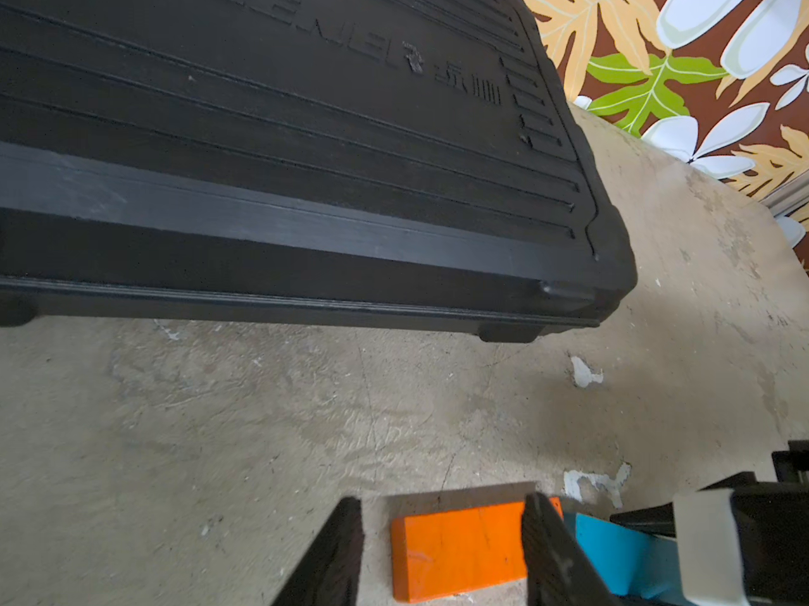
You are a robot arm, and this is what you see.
Prompt: How far back from the lens is the orange block?
Response: Roughly 18.2 cm from the viewpoint.

Prompt: To center the orange block on the gripper's axis, what sideways and vertical motion is required?
Response: Move the gripper 0.4 cm to the right and 9.2 cm down.

